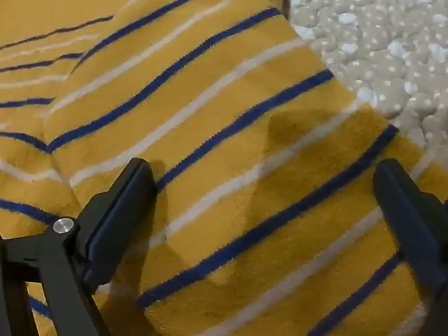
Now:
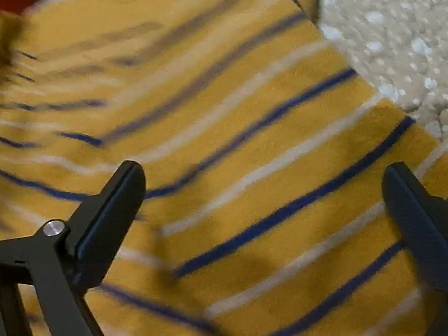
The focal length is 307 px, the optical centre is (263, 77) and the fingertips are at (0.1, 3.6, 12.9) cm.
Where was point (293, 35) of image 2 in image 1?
[266, 31]
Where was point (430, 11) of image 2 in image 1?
[406, 14]
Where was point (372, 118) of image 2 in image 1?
[353, 126]
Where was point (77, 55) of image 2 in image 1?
[27, 50]
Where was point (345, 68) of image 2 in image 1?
[322, 69]
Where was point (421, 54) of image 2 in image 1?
[399, 57]
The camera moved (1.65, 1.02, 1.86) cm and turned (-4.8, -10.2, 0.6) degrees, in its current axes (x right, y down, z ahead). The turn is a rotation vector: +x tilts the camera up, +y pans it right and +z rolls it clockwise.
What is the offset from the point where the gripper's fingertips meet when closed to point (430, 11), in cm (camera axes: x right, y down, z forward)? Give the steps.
In image 1: (406, 14)
Lens distortion: too large to triangulate
Depth ≈ 19.2 cm
Right of the camera ≈ 11.9 cm
Down from the camera ≈ -4.7 cm
From the fingertips = (right, down, depth) − fingertips = (11.9, -4.7, 19.2) − (0.1, 3.6, 12.9) = (11.8, -8.3, 6.3) cm
Between the fingers? no
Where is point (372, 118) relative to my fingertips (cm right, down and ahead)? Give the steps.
In image 1: (353, 126)
Lens distortion: too large to triangulate
Depth ≈ 13.6 cm
Right of the camera ≈ 5.1 cm
Down from the camera ≈ 1.9 cm
From the fingertips = (right, down, depth) − fingertips = (5.1, 1.9, 13.6) − (0.1, 3.6, 12.9) = (5.0, -1.7, 0.7) cm
Between the fingers? maybe
